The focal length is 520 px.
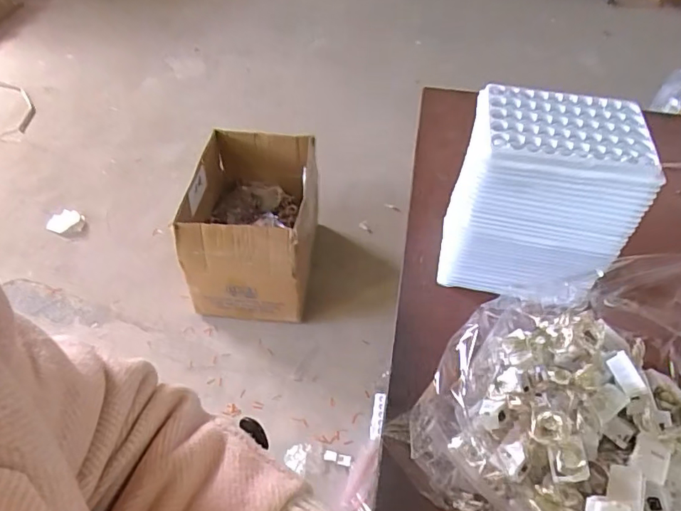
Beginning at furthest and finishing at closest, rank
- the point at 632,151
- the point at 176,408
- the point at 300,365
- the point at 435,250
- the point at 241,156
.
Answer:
the point at 241,156 > the point at 300,365 > the point at 435,250 > the point at 632,151 > the point at 176,408

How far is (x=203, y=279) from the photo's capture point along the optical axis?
48.41 inches

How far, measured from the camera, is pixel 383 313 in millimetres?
1353

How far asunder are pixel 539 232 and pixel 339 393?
2.797 ft

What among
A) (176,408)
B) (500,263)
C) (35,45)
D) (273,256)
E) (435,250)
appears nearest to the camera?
(176,408)

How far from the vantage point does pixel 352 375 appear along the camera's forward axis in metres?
1.211

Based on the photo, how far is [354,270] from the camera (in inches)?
58.63

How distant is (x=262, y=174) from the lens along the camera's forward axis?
142.7 centimetres

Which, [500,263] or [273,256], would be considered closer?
[500,263]

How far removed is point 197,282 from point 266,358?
0.244 m

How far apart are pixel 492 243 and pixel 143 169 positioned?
58.06 inches

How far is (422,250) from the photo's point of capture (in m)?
0.527

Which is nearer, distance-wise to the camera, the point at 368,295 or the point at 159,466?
the point at 159,466

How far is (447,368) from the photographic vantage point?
0.340m

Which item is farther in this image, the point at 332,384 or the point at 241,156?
the point at 241,156

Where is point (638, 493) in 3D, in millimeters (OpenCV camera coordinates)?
(169, 135, 298)

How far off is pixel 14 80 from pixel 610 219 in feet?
7.488

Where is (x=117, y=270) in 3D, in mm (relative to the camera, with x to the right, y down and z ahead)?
(-612, 42, 1440)

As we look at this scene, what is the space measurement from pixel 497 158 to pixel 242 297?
946mm

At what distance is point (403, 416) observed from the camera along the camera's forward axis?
0.401 meters

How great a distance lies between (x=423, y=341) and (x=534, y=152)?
0.186m

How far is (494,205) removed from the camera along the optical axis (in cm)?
42.3

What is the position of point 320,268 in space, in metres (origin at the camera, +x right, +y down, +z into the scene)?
(-0.058, 0.038, 1.510)
